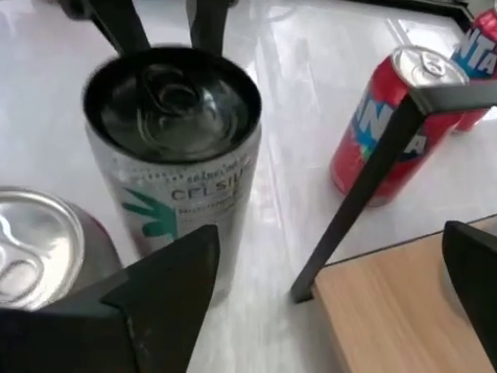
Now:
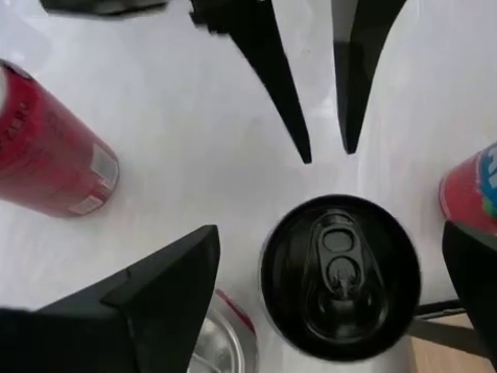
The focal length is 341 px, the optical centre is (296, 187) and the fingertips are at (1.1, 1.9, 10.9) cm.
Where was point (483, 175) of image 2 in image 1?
[356, 127]
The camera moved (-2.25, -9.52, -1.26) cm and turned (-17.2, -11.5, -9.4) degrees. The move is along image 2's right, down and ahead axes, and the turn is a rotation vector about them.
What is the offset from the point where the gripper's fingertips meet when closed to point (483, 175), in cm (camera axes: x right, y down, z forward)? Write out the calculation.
Match in image 1: (356, 127)
Lens distortion: small
Corrected for the turn = (356, 127) rotated by (17.2, 11.5, 9.4) degrees = (461, 23)
Parallax in y = 23 - 175 = -152 px
Pixels from centre = 23 - 187 = -164 px
Depth = (focal length × move down - pixels from centre × move ahead) / parallax = (341 × (-9.52) - (-164) × (-1.26)) / (-152) = (-3246.32 - 206.64) / (-152) = -3452.96 / (-152) = 22.7 cm
Right of the camera ≈ 12.6 cm
Down from the camera ≈ -0.8 cm
Offset = (right, down, depth) - fingertips = (12.6, -0.8, 22.7) - (1.1, 1.9, 10.9) = (11.5, -2.7, 11.8) cm
Is that point where the fingertips would close? no
